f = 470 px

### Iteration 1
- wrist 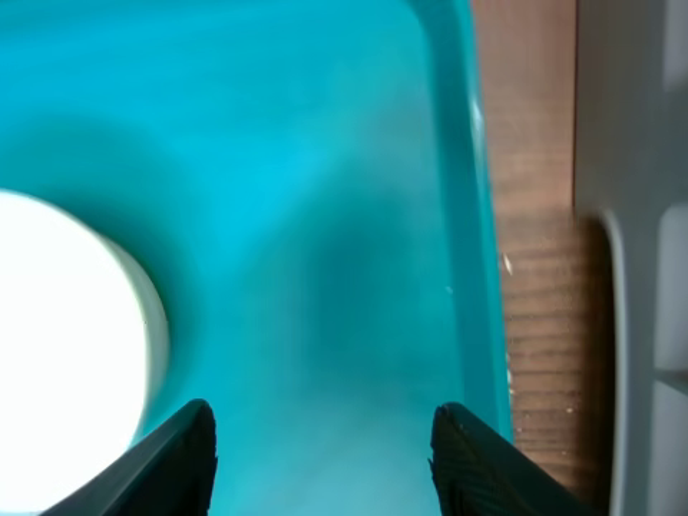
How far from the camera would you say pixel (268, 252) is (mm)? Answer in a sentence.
I'd estimate 202 mm.
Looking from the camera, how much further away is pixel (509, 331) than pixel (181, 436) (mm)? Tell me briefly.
123 mm.
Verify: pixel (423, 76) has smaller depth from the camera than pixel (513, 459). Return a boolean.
false

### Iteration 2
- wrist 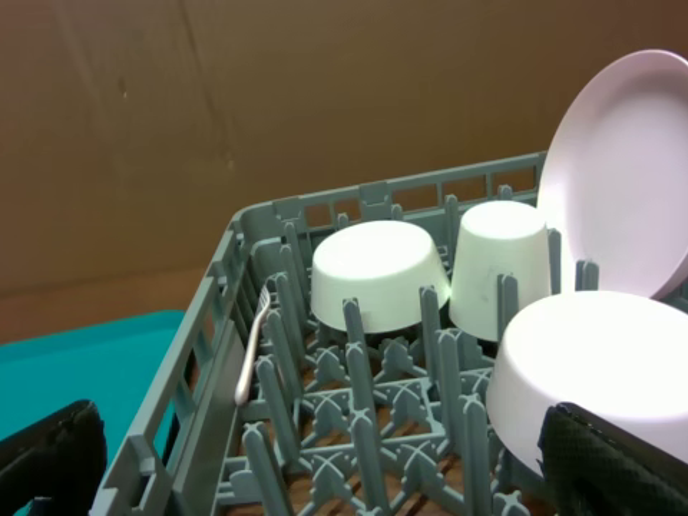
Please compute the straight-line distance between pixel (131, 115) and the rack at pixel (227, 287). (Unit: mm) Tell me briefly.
Straight line: 308 mm.
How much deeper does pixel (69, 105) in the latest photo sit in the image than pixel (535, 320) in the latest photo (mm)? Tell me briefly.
Looks like 294 mm.
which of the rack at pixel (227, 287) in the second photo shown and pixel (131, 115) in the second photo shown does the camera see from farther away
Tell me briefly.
Pixel (131, 115) in the second photo shown.
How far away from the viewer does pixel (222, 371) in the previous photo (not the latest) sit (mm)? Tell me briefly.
Estimated at 209 mm.
